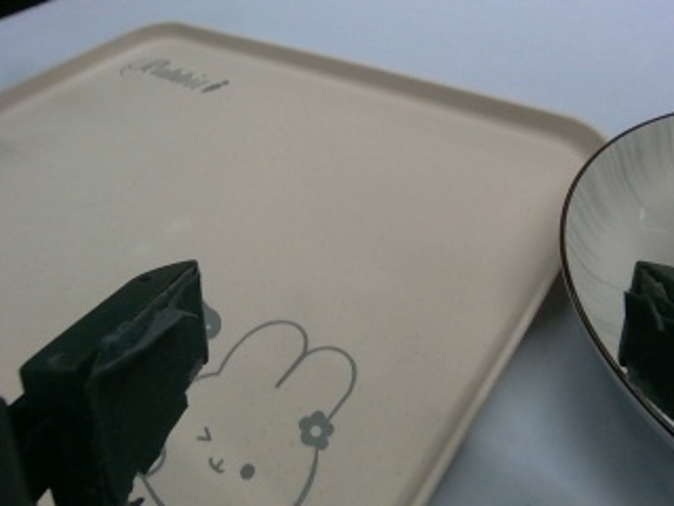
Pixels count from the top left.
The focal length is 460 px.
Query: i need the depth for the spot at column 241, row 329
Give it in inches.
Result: 7.0 in
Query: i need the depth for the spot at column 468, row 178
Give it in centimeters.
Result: 21.6 cm
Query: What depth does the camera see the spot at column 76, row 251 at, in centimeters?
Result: 22.5 cm
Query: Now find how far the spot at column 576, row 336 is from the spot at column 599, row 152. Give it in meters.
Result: 0.072 m
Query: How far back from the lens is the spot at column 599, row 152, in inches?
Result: 6.7 in
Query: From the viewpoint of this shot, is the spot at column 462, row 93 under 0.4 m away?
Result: Yes
